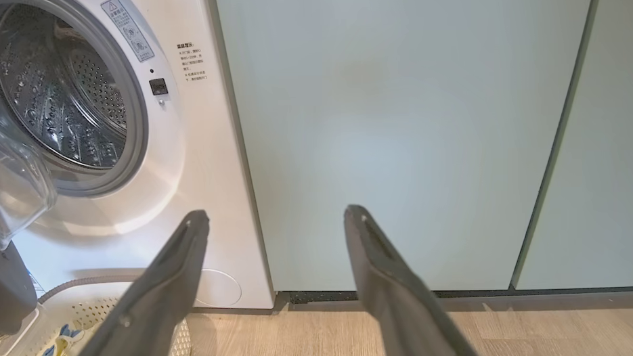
What is the distance between the camera and the point at x=452, y=225? (in cm) A rough figure will do.
Answer:
54 cm
What is the distance between the camera and the point at x=371, y=197? (in cm) A rough figure will do.
Answer:
51 cm
What is the distance between the camera and the point at x=263, y=94? (in cm) A rough figure will do.
Answer:
43 cm
What is the distance between the camera and the point at x=88, y=39? (in cm) A rough figure will do.
Answer:
40 cm
What is the distance between the camera and the point at x=616, y=340? (in cm) A rough figure will do.
Answer:
62 cm
